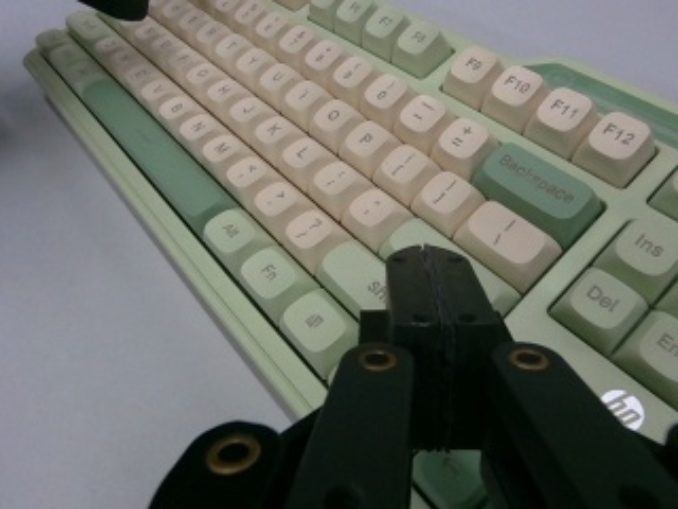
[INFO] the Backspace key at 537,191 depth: 5 inches.
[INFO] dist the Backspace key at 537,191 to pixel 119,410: 6 inches.
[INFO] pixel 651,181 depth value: 5 inches.
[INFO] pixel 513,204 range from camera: 5 inches.
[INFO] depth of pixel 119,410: 6 inches.
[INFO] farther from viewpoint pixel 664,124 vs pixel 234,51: Pixel 234,51.
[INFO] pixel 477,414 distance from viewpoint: 3 inches.
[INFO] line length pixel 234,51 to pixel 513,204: 6 inches.
